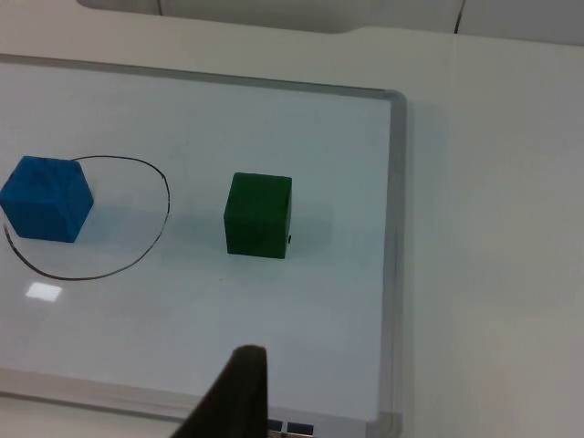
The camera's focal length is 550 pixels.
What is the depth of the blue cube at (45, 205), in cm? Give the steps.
Real size ≈ 6.7 cm
Opposite edges: (42, 239), (50, 158)
Apparent size = √((50 − 42)² + (239 − 158)²) = 81 px
Depth = focal length × real size / apparent size = 550 × 6.7 / 81 = 45.5 cm
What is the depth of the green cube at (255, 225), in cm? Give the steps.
Real size ≈ 6.7 cm
Opposite edges: (253, 255), (261, 174)
Apparent size = √((261 − 253)² + (255 − 174)²) = 81 px
Depth = focal length × real size / apparent size = 550 × 6.7 / 81 = 45.5 cm
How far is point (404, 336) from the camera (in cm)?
42.5
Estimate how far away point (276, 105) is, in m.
0.601
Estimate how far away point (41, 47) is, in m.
0.678
